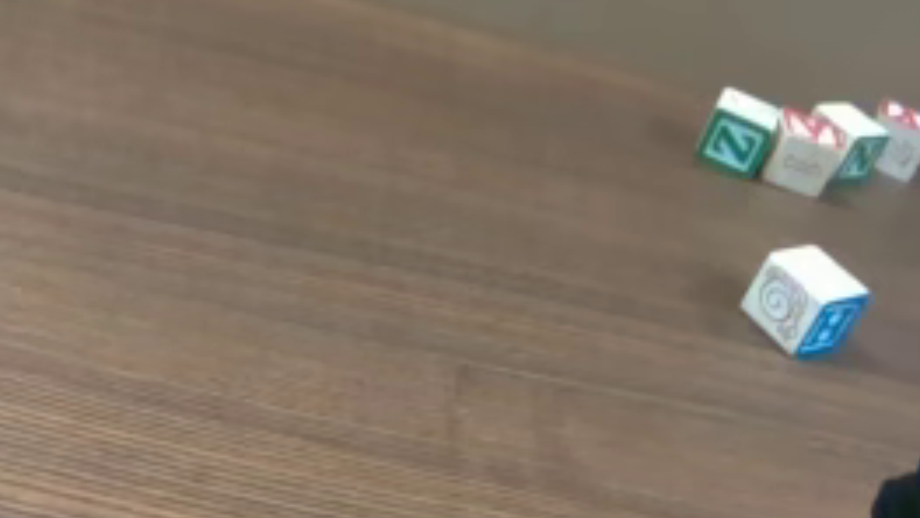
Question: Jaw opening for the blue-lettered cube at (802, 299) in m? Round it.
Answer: 0.04 m

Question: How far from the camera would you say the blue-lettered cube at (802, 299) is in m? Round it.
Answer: 0.43 m

